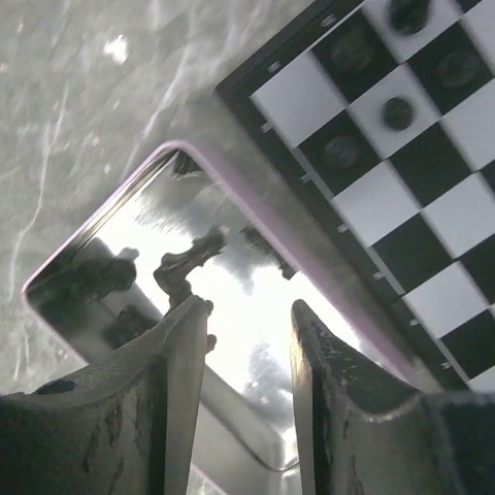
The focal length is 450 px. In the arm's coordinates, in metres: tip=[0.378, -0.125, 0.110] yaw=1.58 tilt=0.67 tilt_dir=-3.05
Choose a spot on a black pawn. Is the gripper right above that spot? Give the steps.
Black pawn: at (399, 110)
Spot straight below the gripper: (267, 242)
Error right in the image ≈ 0.063 m
Error up in the image ≈ 0.068 m
Image right, in the arm's axes = (cos(yaw), sin(yaw)) = (cos(1.58), sin(1.58)) = (-0.009, 1.000)
Image up, in the arm's axes = (-sin(yaw), cos(yaw)) = (-1.000, -0.009)
Move = error right × image right + error up × image up = 0.063 × (-0.009, 1.000) + 0.068 × (-1.000, -0.009) = (-0.069, 0.062) m
Target = tip + move = (0.378, -0.125) + (-0.069, 0.062) = (0.309, -0.063) m
Distance to move = √((-0.069)² + 0.062²) = 0.093 m
Lined up (within 0.02 m)? 0.093 ≥ 0.02, so no
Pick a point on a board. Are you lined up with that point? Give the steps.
Board: at (481, 139)
Spot straight below the gripper: (267, 242)
Error right in the image ≈ 0.103 m
Error up in the image ≈ 0.055 m
Image right, in the arm's axes = (cos(yaw), sin(yaw)) = (cos(1.58), sin(1.58)) = (-0.009, 1.000)
Image up, in the arm's axes = (-sin(yaw), cos(yaw)) = (-1.000, -0.009)
Move = error right × image right + error up × image up = 0.103 × (-0.009, 1.000) + 0.055 × (-1.000, -0.009) = (-0.056, 0.103) m
Target = tip + move = (0.378, -0.125) + (-0.056, 0.103) = (0.322, -0.022) m
Distance to move = √((-0.056)² + 0.103²) = 0.117 m
Lined up (within 0.02 m)? 0.117 ≥ 0.02, so no
